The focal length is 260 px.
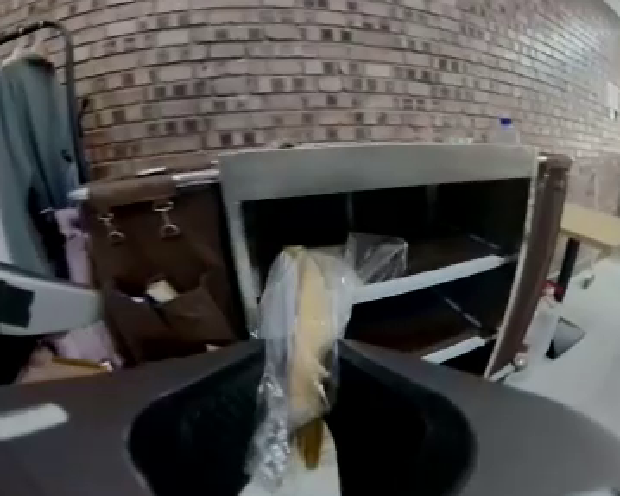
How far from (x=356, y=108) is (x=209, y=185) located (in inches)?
28.17

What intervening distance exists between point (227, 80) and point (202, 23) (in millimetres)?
220

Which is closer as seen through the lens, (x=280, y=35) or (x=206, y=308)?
(x=206, y=308)

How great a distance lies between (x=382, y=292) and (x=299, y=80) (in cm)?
74.1

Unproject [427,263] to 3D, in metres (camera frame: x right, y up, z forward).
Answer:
(0.306, -0.045, 0.650)

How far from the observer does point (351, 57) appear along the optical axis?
792 millimetres

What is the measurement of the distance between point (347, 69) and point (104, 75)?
0.866 meters

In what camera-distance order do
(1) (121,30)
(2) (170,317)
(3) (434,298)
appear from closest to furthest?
1. (2) (170,317)
2. (1) (121,30)
3. (3) (434,298)

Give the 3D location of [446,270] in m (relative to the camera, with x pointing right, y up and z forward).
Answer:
(0.343, -0.063, 0.618)

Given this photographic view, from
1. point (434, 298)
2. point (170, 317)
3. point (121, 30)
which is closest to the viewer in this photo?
point (170, 317)

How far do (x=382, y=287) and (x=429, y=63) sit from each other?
0.946 m

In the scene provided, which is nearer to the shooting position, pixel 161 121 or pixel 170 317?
pixel 170 317

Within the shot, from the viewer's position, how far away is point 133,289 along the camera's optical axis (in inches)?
17.68

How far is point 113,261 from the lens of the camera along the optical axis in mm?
428

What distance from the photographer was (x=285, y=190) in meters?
0.411

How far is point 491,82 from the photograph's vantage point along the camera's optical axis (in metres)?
0.941

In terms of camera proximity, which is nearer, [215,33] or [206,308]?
[206,308]

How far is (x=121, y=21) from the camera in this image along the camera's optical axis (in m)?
0.564

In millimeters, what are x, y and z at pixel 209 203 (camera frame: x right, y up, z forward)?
(-167, 72, 413)

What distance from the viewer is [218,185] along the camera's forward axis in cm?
40.0

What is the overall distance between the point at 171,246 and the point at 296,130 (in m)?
0.626

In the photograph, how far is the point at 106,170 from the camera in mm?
758

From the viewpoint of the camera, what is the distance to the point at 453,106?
3.114 feet
